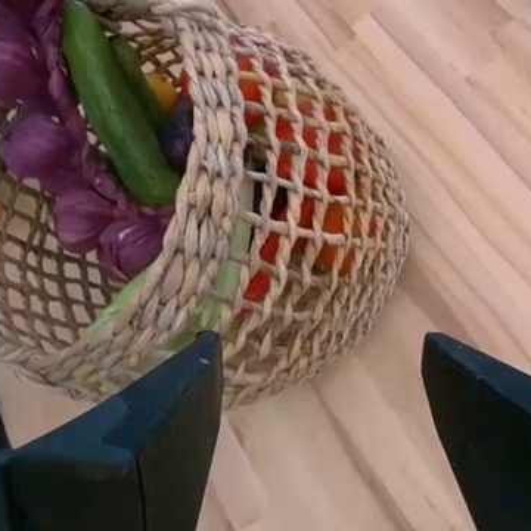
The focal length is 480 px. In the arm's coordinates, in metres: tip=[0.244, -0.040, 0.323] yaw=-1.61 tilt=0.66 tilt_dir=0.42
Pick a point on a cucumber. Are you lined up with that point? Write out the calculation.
Cucumber: at (115, 101)
Spot straight below the gripper: (419, 369)
Offset right in the image ≈ -0.187 m
Offset up in the image ≈ 0.186 m
Image right, in the arm's axes = (cos(yaw), sin(yaw)) = (cos(-1.61), sin(-1.61)) = (-0.039, -0.999)
Image up, in the arm's axes = (-sin(yaw), cos(yaw)) = (0.999, -0.039)
Move = offset right · image right + offset up · image up = -0.187 · (-0.039, -0.999) + 0.186 · (0.999, -0.039) = (0.193, 0.180) m
New position = tip + move = (0.244, -0.040) + (0.193, 0.180) = (0.437, 0.140) m
Length of the move = √(0.193² + 0.180²) = 0.264 m
Lined up (within 0.02 m)? 0.264 ≥ 0.02, so no
